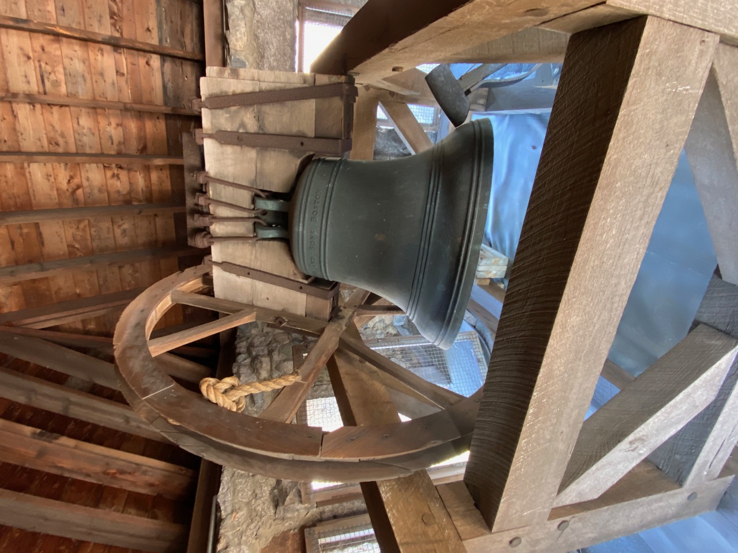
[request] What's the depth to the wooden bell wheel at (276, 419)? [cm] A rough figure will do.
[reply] 165 centimetres.
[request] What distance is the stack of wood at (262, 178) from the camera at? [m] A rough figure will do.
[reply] 2.20 metres, roughly.
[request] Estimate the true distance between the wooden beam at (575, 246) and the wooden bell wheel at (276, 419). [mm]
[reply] Looks like 1079 millimetres.
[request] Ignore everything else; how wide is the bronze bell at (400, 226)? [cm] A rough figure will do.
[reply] 74 centimetres or so.
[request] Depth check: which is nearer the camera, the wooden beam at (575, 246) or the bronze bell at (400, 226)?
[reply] The wooden beam sits closer.
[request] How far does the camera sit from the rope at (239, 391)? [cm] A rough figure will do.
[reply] That's 172 centimetres.
